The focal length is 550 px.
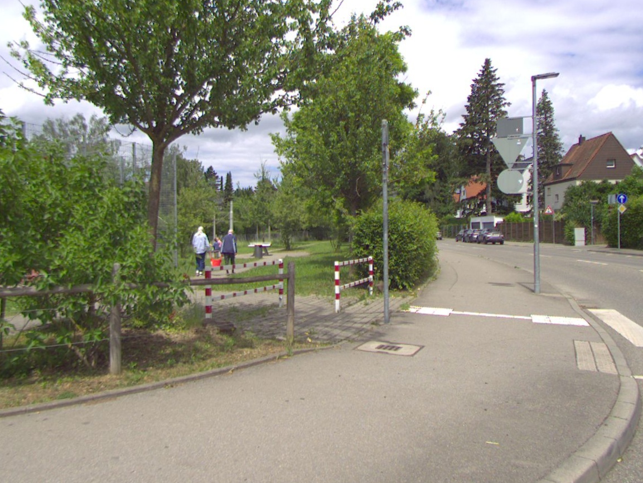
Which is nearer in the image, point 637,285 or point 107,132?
point 107,132

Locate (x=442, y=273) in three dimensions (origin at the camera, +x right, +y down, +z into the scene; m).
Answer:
(3.80, 0.97, 17.84)

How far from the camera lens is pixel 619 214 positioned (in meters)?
38.0

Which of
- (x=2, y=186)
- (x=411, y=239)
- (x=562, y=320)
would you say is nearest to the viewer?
(x=2, y=186)

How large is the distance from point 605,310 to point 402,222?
4549 millimetres

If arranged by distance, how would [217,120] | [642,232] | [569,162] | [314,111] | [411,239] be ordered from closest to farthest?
[217,120] → [411,239] → [314,111] → [642,232] → [569,162]

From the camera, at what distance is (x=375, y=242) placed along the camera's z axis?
44.3 ft

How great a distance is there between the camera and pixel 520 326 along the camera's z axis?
914cm

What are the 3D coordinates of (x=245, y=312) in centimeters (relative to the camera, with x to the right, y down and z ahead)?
(-128, 114, 927)

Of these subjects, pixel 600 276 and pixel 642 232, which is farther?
pixel 642 232

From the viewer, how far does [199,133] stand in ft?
29.1

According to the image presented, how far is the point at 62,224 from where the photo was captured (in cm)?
547

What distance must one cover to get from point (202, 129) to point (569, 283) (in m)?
11.9

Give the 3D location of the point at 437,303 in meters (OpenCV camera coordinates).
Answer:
(2.34, 1.21, 11.53)

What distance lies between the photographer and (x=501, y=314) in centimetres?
1040

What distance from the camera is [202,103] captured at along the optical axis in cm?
640

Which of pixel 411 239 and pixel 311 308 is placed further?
pixel 411 239

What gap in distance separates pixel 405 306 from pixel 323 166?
5.41 m

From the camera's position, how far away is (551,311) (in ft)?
35.6

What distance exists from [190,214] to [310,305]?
24594 mm

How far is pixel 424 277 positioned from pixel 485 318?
6.23 meters

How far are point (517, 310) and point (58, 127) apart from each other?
16.0 metres

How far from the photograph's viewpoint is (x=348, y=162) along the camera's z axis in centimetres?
1412
